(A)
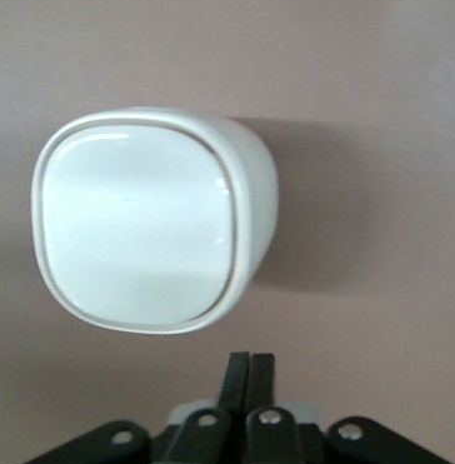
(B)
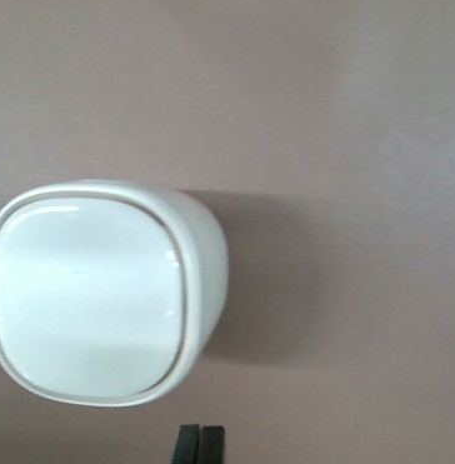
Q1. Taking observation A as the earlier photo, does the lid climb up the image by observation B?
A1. no

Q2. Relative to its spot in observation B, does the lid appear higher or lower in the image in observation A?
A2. higher

